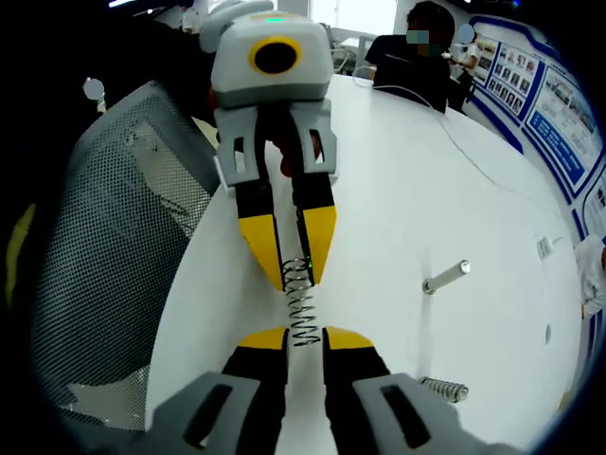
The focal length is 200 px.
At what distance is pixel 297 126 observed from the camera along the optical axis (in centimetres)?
12.0

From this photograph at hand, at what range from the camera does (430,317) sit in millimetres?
152

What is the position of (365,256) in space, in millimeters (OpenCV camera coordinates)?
(56, 21, 183)

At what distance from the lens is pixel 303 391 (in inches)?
4.87

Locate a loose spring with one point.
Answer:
[444,387]

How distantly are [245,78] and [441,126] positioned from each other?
0.472 m

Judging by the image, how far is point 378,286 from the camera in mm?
169

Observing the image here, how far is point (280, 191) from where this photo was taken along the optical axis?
0.220m

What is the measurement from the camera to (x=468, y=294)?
0.160m

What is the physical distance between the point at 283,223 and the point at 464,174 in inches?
12.58

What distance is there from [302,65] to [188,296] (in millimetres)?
205

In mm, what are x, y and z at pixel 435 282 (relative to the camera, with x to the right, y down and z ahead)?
(117, 44, 151)

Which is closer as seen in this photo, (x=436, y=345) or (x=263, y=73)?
(x=263, y=73)

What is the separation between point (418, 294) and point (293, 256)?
12.7 centimetres

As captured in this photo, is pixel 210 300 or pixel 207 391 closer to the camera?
pixel 207 391

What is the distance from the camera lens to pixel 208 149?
211 millimetres

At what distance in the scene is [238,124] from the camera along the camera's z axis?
11.3cm

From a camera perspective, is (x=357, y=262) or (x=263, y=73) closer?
(x=263, y=73)
